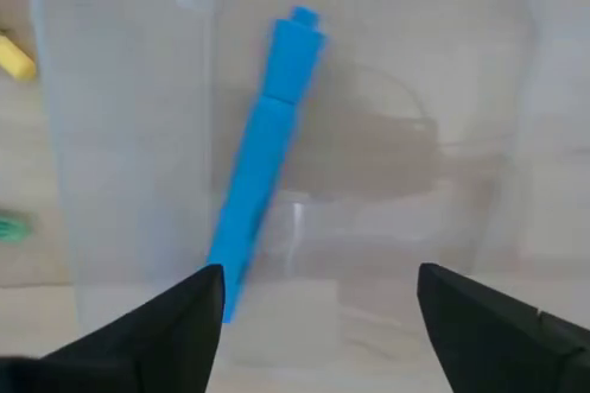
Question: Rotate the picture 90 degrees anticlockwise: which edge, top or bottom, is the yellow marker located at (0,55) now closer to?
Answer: bottom

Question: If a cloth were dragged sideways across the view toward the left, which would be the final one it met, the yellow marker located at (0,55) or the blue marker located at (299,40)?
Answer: the yellow marker

